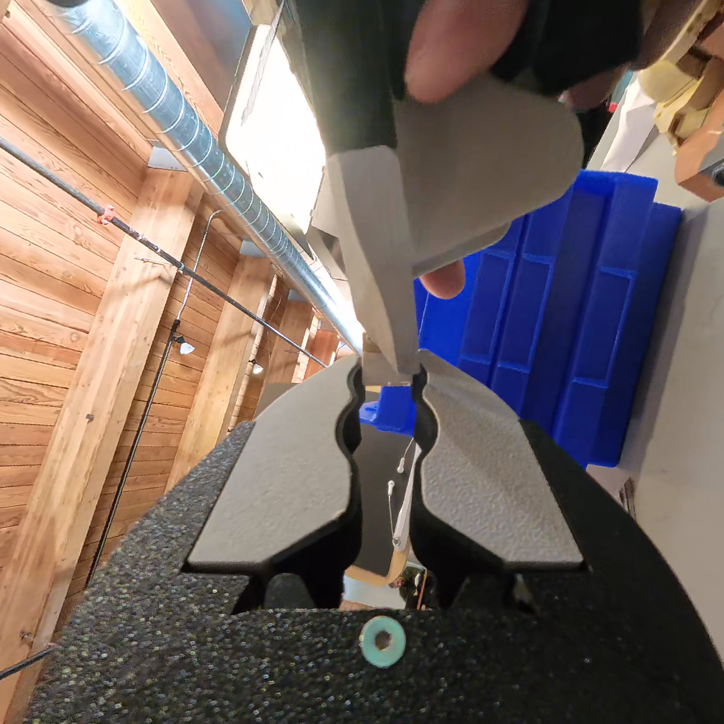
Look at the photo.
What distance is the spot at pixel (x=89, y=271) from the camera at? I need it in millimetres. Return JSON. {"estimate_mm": 2670}
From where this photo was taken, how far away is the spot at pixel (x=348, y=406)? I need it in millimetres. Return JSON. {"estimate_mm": 100}
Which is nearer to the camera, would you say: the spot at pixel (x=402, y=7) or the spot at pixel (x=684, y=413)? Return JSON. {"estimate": "spot at pixel (x=402, y=7)"}
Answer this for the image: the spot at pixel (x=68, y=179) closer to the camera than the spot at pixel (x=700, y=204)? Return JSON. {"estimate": false}
